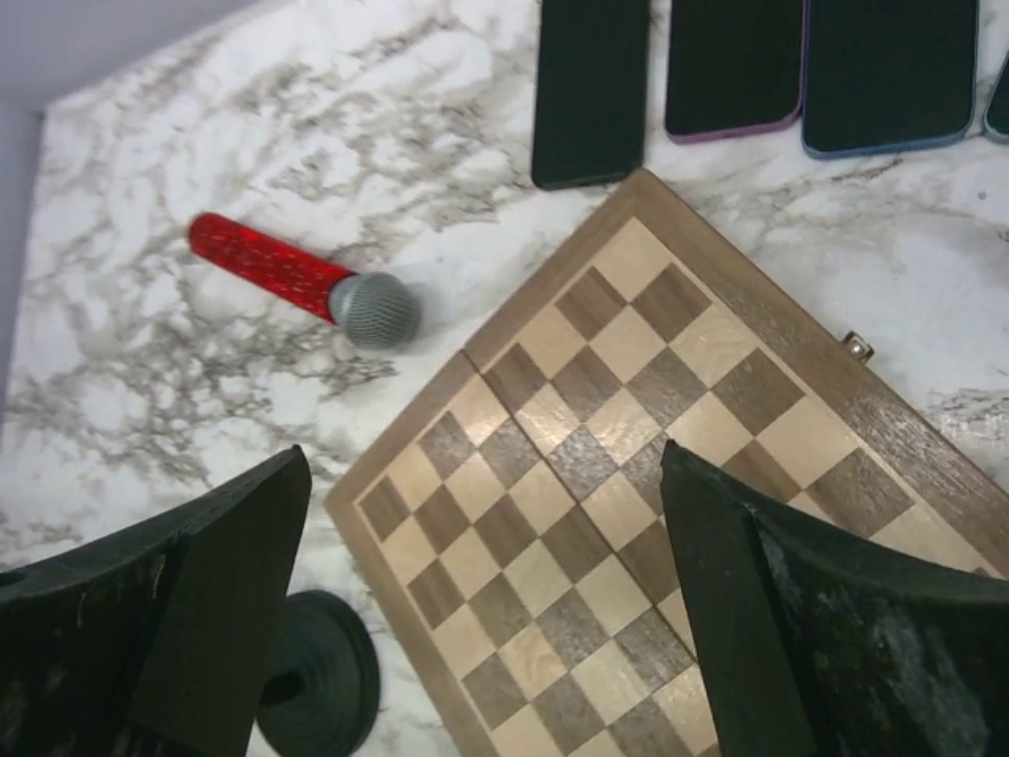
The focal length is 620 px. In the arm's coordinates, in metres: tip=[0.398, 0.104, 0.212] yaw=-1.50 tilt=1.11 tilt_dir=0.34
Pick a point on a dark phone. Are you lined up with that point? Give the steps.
Dark phone: at (733, 82)
Where the gripper would land if lowered straight down: (682, 474)
Offset right in the picture ≈ 0.043 m
Offset up in the picture ≈ 0.205 m
Picture right, in the arm's axes = (cos(yaw), sin(yaw)) = (cos(-1.50), sin(-1.50)) = (0.071, -0.997)
Picture up, in the arm's axes = (-sin(yaw), cos(yaw)) = (0.997, 0.071)
Move = offset right × picture right + offset up × picture up = 0.043 × (0.071, -0.997) + 0.205 × (0.997, 0.071) = (0.207, -0.028) m
Goal = tip + move = (0.398, 0.104) + (0.207, -0.028) = (0.605, 0.076) m
Length of the move = √(0.207² + (-0.028)²) = 0.209 m
Lined up (within 0.02 m)? 0.209 ≥ 0.02, so no
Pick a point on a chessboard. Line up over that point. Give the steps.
Chessboard: at (498, 519)
Where the gripper would land if lowered straight down: (682, 474)
Offset right in the picture ≈ -0.096 m
Offset up in the picture ≈ -0.023 m
Picture right, in the arm's axes = (cos(yaw), sin(yaw)) = (cos(-1.50), sin(-1.50)) = (0.071, -0.997)
Picture up, in the arm's axes = (-sin(yaw), cos(yaw)) = (0.997, 0.071)
Move = offset right × picture right + offset up × picture up = -0.096 × (0.071, -0.997) + (-0.023) × (0.997, 0.071) = (-0.030, 0.094) m
Goal = tip + move = (0.398, 0.104) + (-0.030, 0.094) = (0.368, 0.198) m
Length of the move = √((-0.030)² + 0.094²) = 0.099 m
Lined up already (within 0.02 m)? 0.099 ≥ 0.02, so no
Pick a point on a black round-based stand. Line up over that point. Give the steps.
Black round-based stand: at (320, 689)
Where the gripper would land if lowered straight down: (682, 474)
Offset right in the picture ≈ -0.233 m
Offset up in the picture ≈ -0.133 m
Picture right, in the arm's axes = (cos(yaw), sin(yaw)) = (cos(-1.50), sin(-1.50)) = (0.071, -0.997)
Picture up, in the arm's axes = (-sin(yaw), cos(yaw)) = (0.997, 0.071)
Move = offset right × picture right + offset up × picture up = -0.233 × (0.071, -0.997) + (-0.133) × (0.997, 0.071) = (-0.149, 0.223) m
Goal = tip + move = (0.398, 0.104) + (-0.149, 0.223) = (0.249, 0.327) m
Length of the move = √((-0.149)² + 0.223²) = 0.268 m
Lined up already (within 0.02 m)? 0.268 ≥ 0.02, so no
